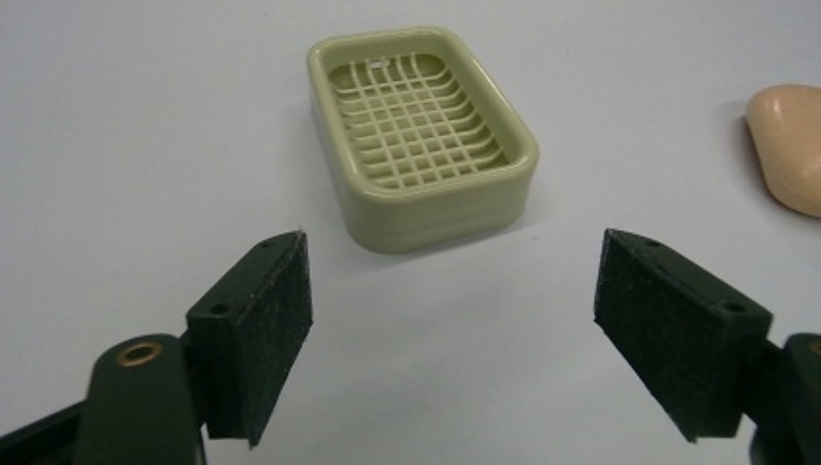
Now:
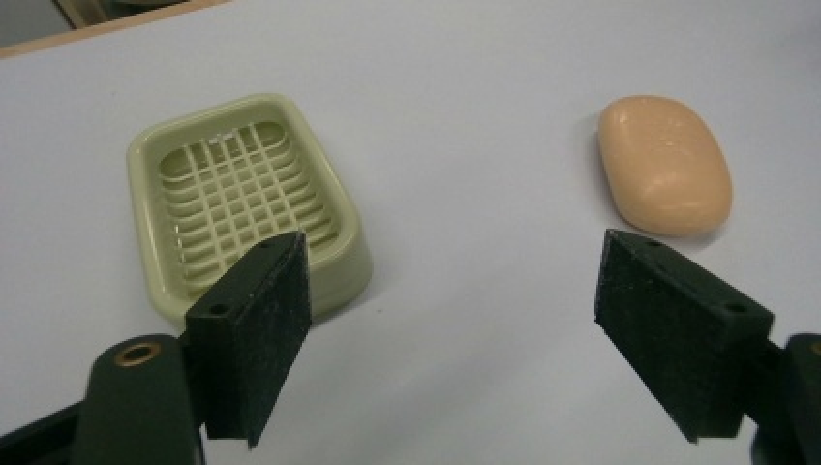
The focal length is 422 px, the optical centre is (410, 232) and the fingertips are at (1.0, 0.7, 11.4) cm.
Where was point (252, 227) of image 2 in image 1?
[420, 143]
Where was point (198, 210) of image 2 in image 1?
[366, 120]
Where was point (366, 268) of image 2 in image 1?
[523, 198]
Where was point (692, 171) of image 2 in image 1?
out of view
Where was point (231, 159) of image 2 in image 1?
[393, 83]
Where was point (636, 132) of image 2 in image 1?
[793, 116]
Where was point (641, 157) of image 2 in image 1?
[802, 138]
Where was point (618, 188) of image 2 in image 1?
[773, 167]
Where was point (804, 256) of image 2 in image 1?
out of view
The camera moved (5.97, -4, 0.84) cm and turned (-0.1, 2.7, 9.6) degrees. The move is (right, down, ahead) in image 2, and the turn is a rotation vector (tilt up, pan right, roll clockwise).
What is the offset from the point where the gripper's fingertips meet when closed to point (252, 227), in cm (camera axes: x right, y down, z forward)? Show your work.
Match in image 1: (420, 143)
Lens distortion: small
Without the rotation = (420, 143) rotated by (0.1, -2.7, -9.6) degrees = (385, 143)
Disparity in x = 385 − 252 = 133 px
Pixels from centre = 385 − 410 = -25 px
Depth = (focal length × move right − pixels from centre × move ahead) ÷ disparity = (422 × 5.97 − (-25) × 0.84) ÷ 133 = (2519.34 − (-21)) ÷ 133 = 2540.34 ÷ 133 = 19.1 cm
Right of the camera = (x − centre x) × depth ÷ focal length = (252 − 410) × 19.1 ÷ 422 = -7.2 cm
Down from the camera = (y − centre y) × depth ÷ focal length = (227 − 232) × 19.1 ÷ 422 = -0.2 cm
Offset = (right, down, depth) − fingertips = (-7.2, -0.2, 19.1) − (1.0, 0.7, 11.4) = (-8.2, -0.9, 7.7) cm
Is that point where the fingertips would close? no
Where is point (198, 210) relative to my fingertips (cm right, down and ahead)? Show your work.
Match in image 1: (366, 120)
Lens distortion: small
Without the rotation = (366, 120) rotated by (0.1, -2.7, -9.6) degrees = (328, 129)
Disparity in x = 328 − 198 = 130 px
Pixels from centre = 328 − 410 = -82 px
Depth = (focal length × move right − pixels from centre × move ahead) ÷ disparity = (422 × 5.97 − (-82) × 0.84) ÷ 130 = (2519.34 − (-68.88)) ÷ 130 = 2588.22 ÷ 130 = 19.9 cm
Right of the camera = (x − centre x) × depth ÷ focal length = (198 − 410) × 19.9 ÷ 422 = -10.0 cm
Down from the camera = (y − centre y) × depth ÷ focal length = (210 − 232) × 19.9 ÷ 422 = -1.0 cm
Offset = (right, down, depth) − fingertips = (-10.0, -1.0, 19.9) − (1.0, 0.7, 11.4) = (-11.0, -1.7, 8.5) cm
Is that point where the fingertips would close? no
